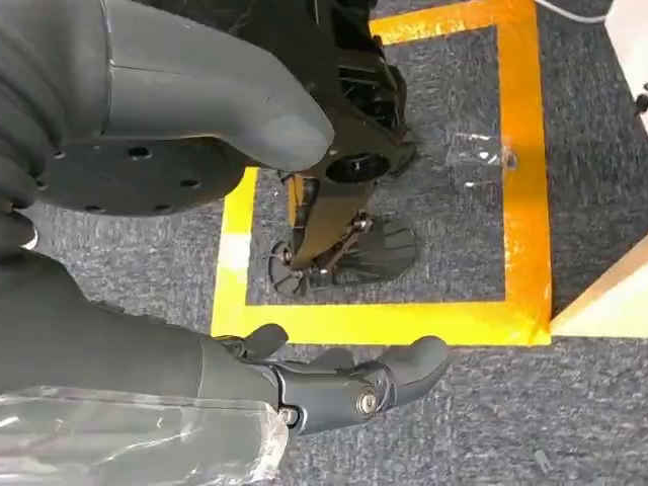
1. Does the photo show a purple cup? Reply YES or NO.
NO
2. Now find how far pixel (x=459, y=309) is from the yellow floor marking at (x=523, y=182).
20.6 centimetres
3. Relative to the camera, is pixel (x=504, y=102) farther off than pixel (x=531, y=358)? Reply YES or NO.
YES
4. Of pixel (x=429, y=71) and pixel (x=643, y=460), which has the smaller depth?
pixel (x=643, y=460)
